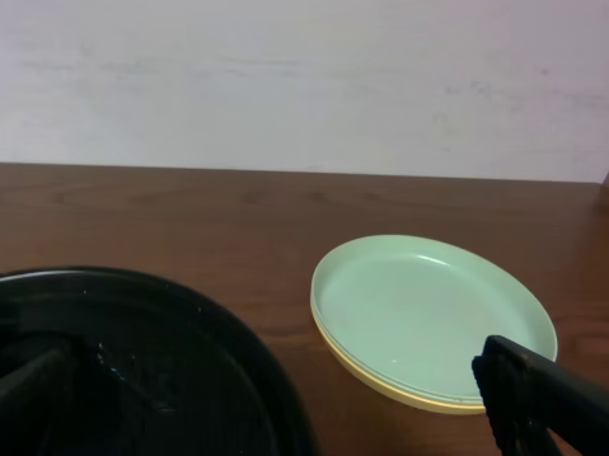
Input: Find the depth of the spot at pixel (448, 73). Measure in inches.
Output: about 22.4in
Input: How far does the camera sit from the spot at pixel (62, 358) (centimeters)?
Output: about 8.8cm
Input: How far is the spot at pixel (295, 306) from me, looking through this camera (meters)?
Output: about 0.367m
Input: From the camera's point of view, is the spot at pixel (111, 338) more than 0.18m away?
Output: yes
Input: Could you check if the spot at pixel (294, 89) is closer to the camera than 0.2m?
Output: no
